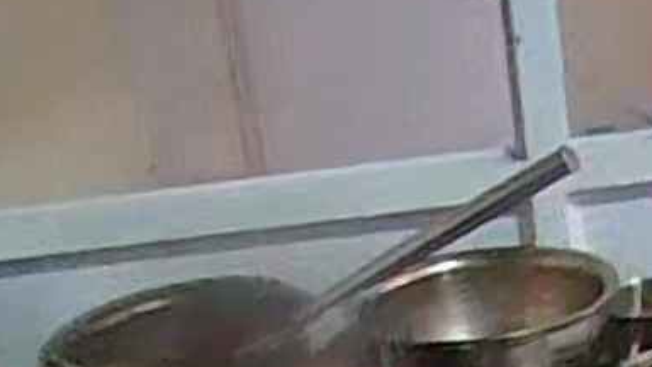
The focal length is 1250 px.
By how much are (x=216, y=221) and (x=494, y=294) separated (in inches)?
14.76

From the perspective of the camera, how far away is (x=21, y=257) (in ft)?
5.33

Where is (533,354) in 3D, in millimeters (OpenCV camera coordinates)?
(201, 165, 1191)

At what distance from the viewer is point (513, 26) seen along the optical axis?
1251mm

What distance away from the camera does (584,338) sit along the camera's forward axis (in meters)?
1.22

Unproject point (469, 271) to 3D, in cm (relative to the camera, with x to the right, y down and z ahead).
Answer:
(16.3, 9.9, 141.3)

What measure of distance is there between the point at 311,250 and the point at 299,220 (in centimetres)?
7.1

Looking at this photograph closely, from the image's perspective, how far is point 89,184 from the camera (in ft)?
5.05

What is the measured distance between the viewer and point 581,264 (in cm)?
144.7

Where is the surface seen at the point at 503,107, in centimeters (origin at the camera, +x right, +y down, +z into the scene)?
(24.4, -10.4, 171.1)

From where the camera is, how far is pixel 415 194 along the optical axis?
159.8 cm

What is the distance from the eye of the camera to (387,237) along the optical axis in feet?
5.16

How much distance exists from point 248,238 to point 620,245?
0.44 m

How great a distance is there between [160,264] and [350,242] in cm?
23.3

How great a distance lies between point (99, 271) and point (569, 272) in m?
0.60

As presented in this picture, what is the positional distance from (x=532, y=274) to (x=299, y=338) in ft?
0.95

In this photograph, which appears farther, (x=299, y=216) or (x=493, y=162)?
(x=493, y=162)

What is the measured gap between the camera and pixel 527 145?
1376 mm

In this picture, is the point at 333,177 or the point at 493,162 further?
the point at 493,162

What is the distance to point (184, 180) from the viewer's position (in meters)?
1.54
